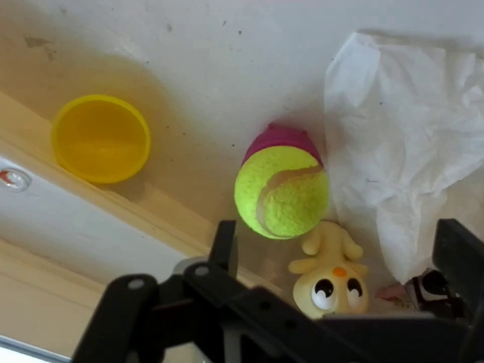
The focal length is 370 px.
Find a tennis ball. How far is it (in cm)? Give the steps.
Pixel: (282, 194)
Endpoints: (234, 192), (328, 192)
Size in pixels = 328 - 234 = 94 px
Actual size ≈ 6.0 cm
Distance = focal length · actual size / size in pixels = 370 · 6.0 / 94 = 23.6 cm
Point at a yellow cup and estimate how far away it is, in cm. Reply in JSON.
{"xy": [101, 139], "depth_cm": 26.6}
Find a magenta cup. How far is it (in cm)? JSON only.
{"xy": [281, 136], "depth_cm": 25.3}
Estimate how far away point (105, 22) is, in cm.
22.7
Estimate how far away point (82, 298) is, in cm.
28.6
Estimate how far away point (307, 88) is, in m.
0.252
